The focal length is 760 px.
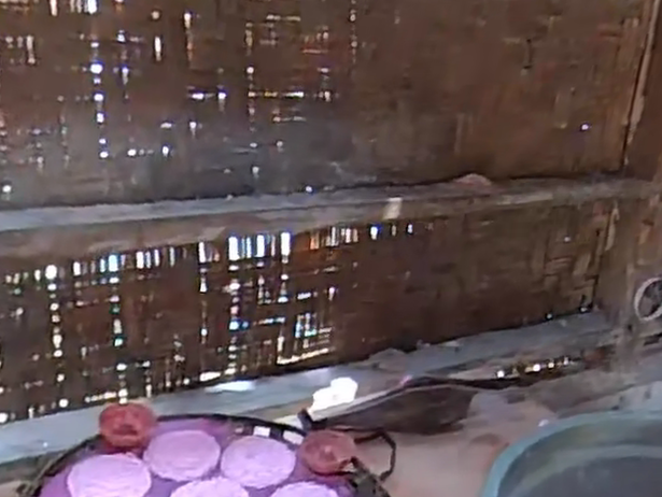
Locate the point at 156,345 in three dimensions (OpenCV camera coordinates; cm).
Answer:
(-23.8, 13.5, 106.8)

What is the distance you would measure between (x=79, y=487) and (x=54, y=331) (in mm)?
275

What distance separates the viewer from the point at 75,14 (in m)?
0.939

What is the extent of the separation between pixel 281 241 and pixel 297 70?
0.776 ft

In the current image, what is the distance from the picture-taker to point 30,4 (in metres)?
0.918

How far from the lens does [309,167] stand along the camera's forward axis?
109.9 centimetres

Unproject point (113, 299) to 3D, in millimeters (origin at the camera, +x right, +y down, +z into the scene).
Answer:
(-285, 69, 1034)

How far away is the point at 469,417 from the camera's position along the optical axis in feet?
3.059

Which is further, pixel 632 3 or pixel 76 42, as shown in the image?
pixel 632 3

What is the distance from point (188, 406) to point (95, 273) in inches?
8.68

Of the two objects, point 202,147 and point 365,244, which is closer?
point 202,147

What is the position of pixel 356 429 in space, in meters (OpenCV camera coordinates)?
(0.034, 0.234, 0.966)

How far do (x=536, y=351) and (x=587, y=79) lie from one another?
477mm

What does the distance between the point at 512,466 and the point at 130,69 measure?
658 millimetres

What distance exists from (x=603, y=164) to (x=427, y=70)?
378 mm

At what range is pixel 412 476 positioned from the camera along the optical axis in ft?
3.034

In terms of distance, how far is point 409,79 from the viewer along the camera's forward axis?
113.9cm

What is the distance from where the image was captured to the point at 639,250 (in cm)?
132.1

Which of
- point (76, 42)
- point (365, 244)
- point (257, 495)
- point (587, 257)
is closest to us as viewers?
point (257, 495)

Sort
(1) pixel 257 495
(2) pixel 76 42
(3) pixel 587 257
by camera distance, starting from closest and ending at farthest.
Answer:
(1) pixel 257 495, (2) pixel 76 42, (3) pixel 587 257

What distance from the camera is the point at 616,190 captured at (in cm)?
130.1

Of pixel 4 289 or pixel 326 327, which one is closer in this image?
pixel 4 289

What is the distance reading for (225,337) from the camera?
43.38 inches
